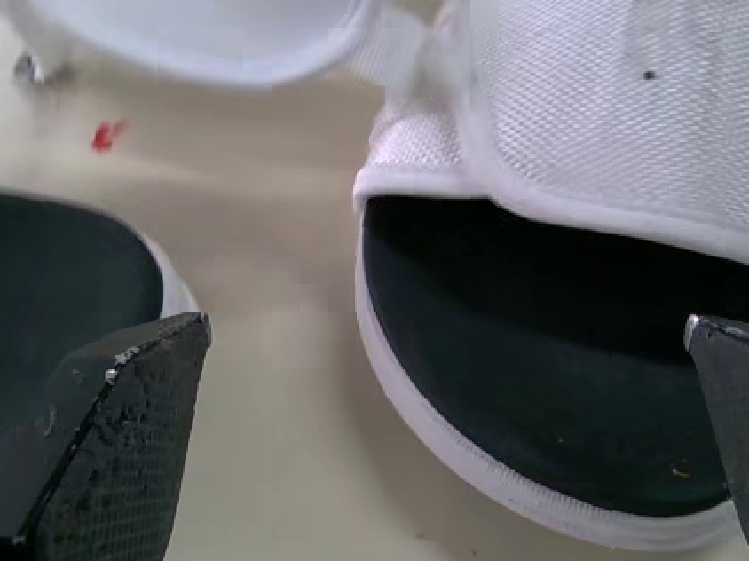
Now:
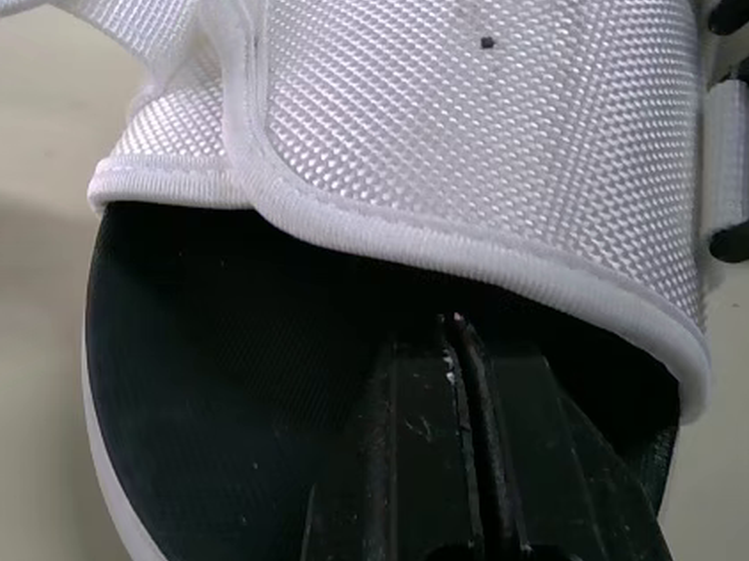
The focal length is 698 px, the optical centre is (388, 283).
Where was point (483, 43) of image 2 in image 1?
[645, 75]
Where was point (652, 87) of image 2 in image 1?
out of view
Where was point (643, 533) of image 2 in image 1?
on the gripper
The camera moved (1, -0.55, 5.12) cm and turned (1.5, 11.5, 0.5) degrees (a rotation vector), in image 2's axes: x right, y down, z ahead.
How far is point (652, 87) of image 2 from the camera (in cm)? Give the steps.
In image 1: out of view, so can't triangulate
Depth by eye ≈ 10.5 cm
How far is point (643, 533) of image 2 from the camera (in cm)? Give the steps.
In image 1: it moves with the camera, so can't triangulate
Depth by eye ≈ 6.2 cm
